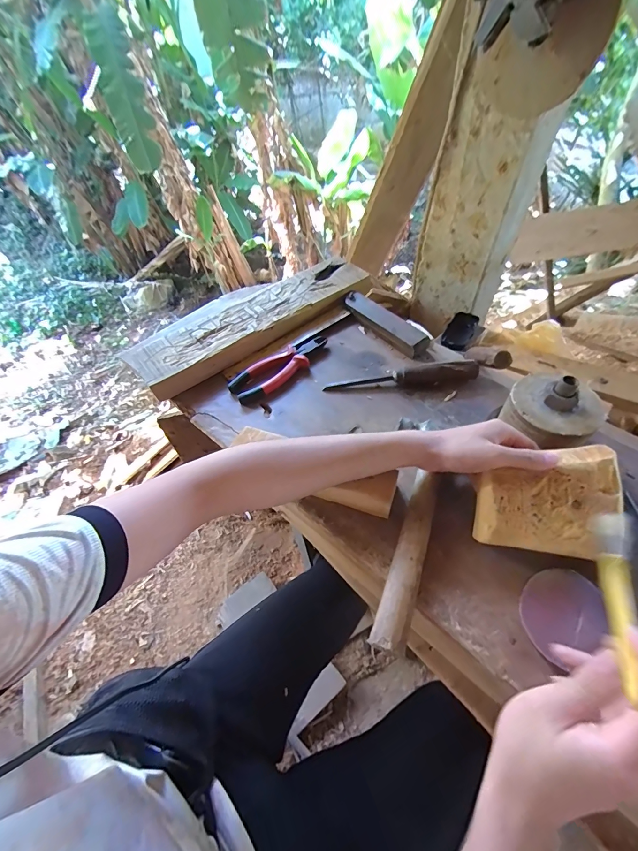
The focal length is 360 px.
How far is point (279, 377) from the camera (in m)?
0.596
